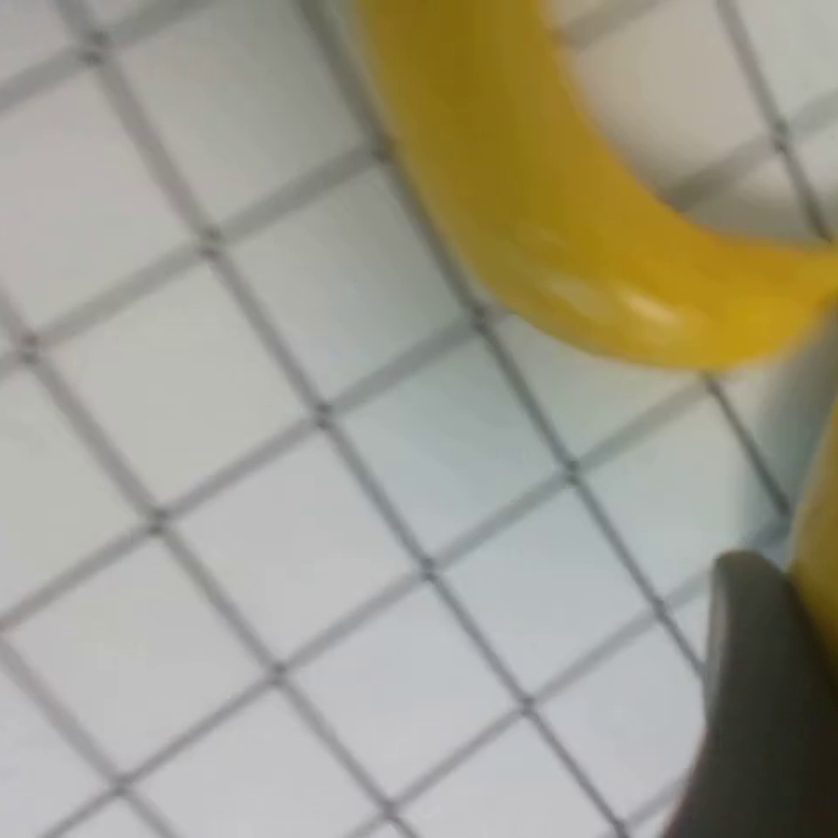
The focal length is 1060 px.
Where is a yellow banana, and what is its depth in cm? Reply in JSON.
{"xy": [526, 191], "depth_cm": 21.0}
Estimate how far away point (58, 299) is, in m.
0.22
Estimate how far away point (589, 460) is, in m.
0.26
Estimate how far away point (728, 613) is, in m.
0.10
